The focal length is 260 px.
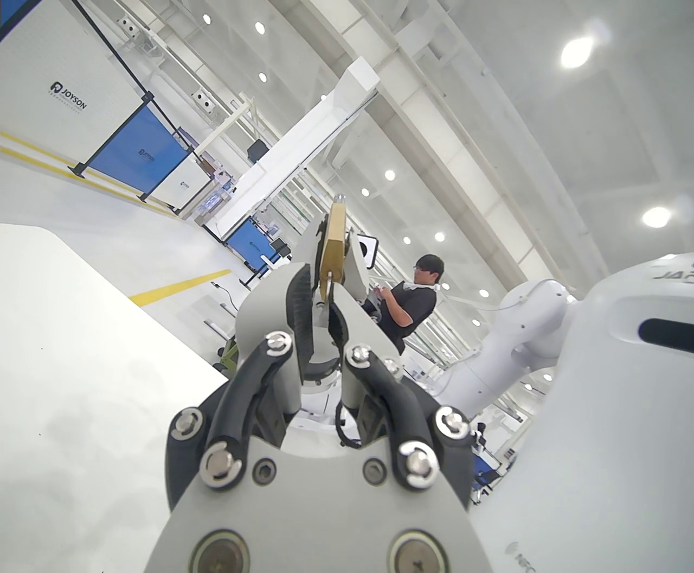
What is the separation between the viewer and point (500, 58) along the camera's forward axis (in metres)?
5.64

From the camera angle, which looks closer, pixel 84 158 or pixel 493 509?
pixel 493 509

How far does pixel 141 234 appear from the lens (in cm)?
273.0

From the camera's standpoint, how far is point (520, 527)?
0.682ft

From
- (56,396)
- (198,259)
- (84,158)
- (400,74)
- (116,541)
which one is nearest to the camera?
(116,541)

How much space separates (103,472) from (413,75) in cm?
843.3

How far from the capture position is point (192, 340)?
2015mm

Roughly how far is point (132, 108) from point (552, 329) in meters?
3.70

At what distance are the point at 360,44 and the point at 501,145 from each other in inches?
179.37

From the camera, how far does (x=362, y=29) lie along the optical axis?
567.8cm

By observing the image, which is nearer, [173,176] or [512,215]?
[173,176]

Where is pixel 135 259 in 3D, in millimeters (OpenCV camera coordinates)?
(-1692, -269, 2217)

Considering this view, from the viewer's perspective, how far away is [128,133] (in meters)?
2.71

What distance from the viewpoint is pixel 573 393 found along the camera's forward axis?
25.2 centimetres

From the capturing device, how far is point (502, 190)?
277.61 inches

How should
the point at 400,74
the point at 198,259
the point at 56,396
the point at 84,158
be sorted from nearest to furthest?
the point at 56,396 < the point at 84,158 < the point at 198,259 < the point at 400,74

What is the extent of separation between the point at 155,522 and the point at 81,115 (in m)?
3.27

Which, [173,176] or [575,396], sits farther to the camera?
[173,176]

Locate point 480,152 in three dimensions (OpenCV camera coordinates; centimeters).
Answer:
(406.3, -367.8, 673.5)

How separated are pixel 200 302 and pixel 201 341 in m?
0.70

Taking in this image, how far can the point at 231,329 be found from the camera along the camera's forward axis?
9.143ft

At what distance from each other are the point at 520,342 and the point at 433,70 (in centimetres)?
860.7

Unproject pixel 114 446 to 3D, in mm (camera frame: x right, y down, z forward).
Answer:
(-257, 188, 293)
